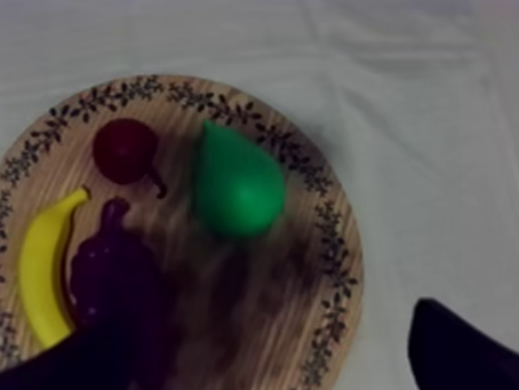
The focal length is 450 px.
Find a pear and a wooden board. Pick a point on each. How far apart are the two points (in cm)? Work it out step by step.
Pear: pixel (240, 190), depth ≈ 28.5 cm
Wooden board: pixel (270, 289), depth ≈ 33.0 cm
Gap across the image ≈ 7.4 cm
Depth gap = 33.0 - 28.5 = 4.5 cm
Straight-line distance = √(gap across the image² + depth gap²) = √(7.4² + 4.5²) = 8.7 cm
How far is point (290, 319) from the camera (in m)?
0.33
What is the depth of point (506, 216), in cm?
39.9
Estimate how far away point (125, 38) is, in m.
0.32
